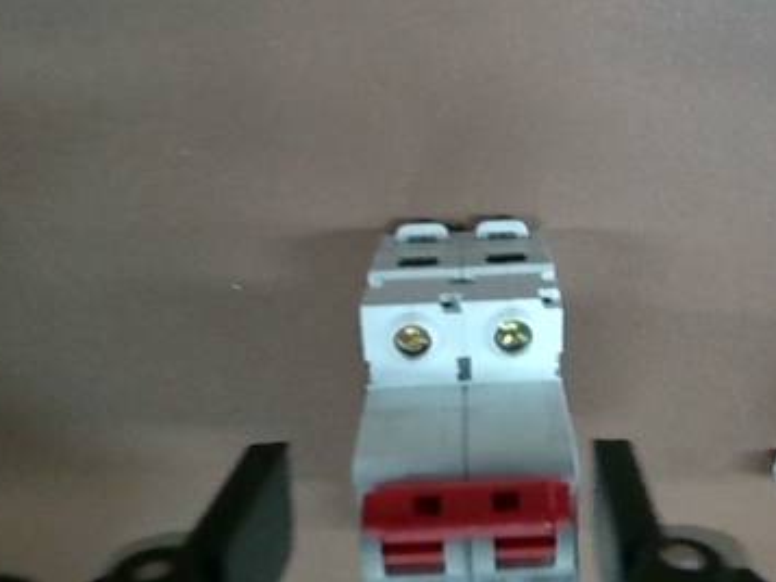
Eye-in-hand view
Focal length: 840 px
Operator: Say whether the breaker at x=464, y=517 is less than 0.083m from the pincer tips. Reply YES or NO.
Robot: YES
